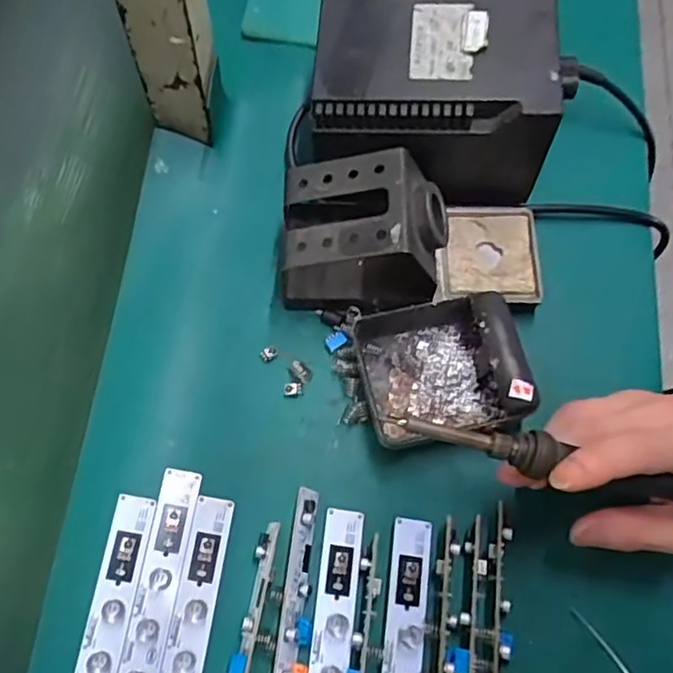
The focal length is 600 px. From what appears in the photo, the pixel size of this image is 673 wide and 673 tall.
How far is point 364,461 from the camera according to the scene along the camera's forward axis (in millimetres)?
352

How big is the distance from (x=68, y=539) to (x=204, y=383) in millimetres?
120

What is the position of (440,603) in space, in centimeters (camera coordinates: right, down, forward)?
(5.5, 14.3, 31.5)

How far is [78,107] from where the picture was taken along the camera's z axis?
39.6 cm

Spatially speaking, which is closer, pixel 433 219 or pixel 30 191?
pixel 433 219

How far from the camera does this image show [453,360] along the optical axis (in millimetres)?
372

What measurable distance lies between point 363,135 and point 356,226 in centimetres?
6.1

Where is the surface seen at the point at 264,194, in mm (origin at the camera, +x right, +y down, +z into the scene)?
(-51, -99, 425)

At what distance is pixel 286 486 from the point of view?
34.7cm

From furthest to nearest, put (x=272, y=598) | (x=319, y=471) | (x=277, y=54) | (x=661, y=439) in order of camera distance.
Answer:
(x=277, y=54) → (x=319, y=471) → (x=272, y=598) → (x=661, y=439)

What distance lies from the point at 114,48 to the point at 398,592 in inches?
14.17

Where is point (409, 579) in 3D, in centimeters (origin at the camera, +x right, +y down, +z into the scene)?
(3.9, 13.3, 32.0)

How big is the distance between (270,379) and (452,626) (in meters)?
0.17

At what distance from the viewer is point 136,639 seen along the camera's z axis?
0.30 metres

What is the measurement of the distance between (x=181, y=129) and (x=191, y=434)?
20.9 cm

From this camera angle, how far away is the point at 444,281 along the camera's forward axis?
15.17 inches

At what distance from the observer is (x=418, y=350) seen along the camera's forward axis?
0.38 metres

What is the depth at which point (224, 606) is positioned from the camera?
1.047 feet

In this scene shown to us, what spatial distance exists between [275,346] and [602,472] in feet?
0.65

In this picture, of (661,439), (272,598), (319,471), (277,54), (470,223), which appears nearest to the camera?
(661,439)

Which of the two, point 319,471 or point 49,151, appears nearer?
point 319,471

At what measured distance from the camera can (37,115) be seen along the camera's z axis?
40.8 cm

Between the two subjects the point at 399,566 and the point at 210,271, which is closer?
the point at 399,566
